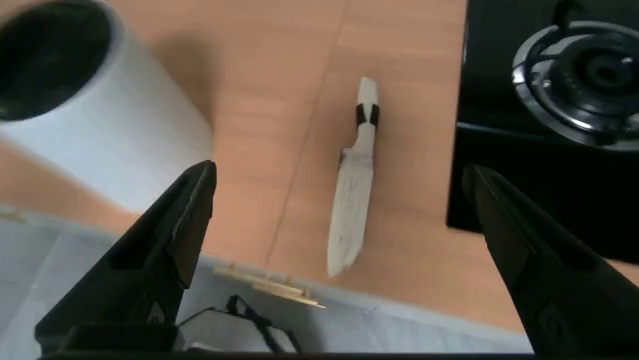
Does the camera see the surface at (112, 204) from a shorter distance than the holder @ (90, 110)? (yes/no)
no

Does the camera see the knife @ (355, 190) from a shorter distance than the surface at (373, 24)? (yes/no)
yes

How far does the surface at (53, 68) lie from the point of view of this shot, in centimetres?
28.1 cm

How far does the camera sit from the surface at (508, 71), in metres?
0.465 m

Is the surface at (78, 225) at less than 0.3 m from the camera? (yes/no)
no

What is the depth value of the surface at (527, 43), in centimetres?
47.9 cm

